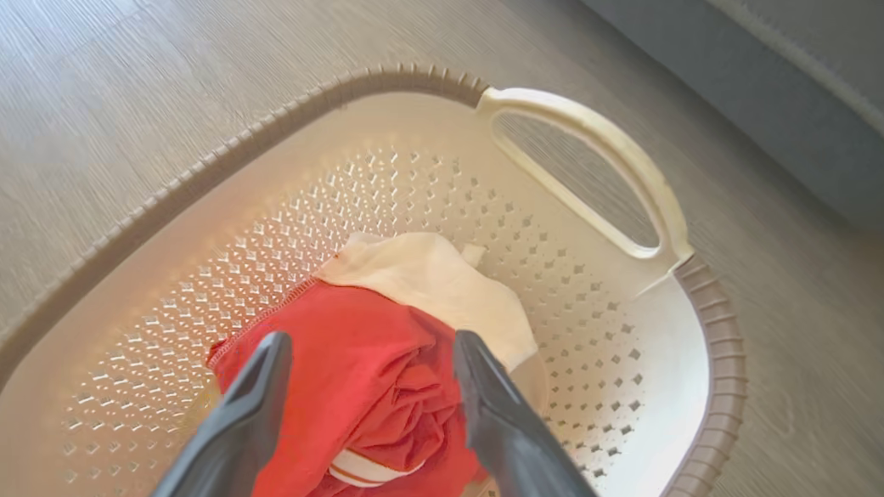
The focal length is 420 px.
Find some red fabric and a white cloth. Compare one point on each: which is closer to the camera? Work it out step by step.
Red fabric: pixel (374, 400), depth ≈ 20.4 cm
White cloth: pixel (408, 266), depth ≈ 25.9 cm
Comparison: 20.4 < 25.9
Closer: red fabric
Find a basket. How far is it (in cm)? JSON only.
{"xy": [381, 158], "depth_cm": 23.2}
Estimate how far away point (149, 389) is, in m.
0.244
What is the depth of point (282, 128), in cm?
18.9
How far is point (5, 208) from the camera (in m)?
0.364
